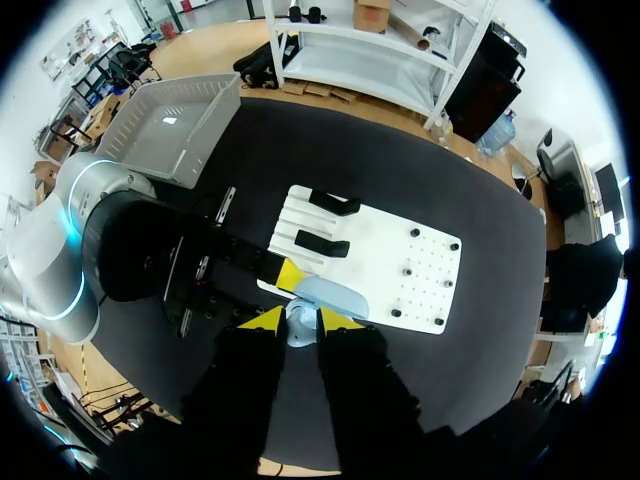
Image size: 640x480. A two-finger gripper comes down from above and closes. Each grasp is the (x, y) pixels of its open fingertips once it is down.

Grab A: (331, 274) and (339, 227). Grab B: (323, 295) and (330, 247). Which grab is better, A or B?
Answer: A

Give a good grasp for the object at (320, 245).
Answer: [[316, 261], [324, 231]]

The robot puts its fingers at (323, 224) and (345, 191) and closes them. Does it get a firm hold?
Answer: Yes

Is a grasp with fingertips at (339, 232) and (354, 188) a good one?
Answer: Yes

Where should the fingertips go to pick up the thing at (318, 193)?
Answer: [[329, 220], [336, 194]]

